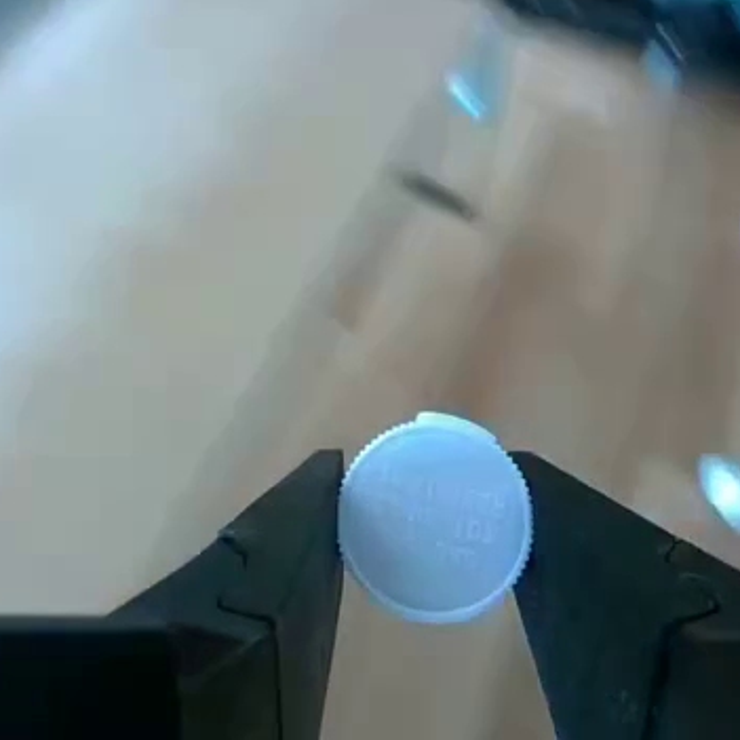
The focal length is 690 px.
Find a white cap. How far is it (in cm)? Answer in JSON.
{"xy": [437, 511], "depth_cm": 8.9}
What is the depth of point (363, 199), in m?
0.266
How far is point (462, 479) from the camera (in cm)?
9.0
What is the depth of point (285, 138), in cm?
28.2
